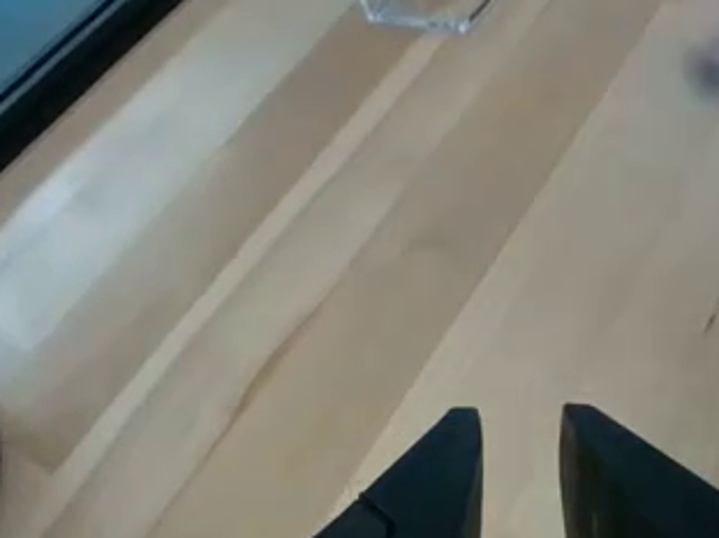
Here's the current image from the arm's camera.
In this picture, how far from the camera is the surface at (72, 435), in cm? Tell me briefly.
Around 26.4 cm.
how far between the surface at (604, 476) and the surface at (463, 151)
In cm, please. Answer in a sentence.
My estimate is 22.8 cm.
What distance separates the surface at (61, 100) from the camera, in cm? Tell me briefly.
Looks like 38.2 cm.
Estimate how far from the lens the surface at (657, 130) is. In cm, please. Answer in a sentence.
Its depth is about 27.4 cm.
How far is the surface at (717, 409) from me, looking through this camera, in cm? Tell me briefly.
About 20.5 cm.
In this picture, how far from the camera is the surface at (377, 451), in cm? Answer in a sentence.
I'd say 22.7 cm.
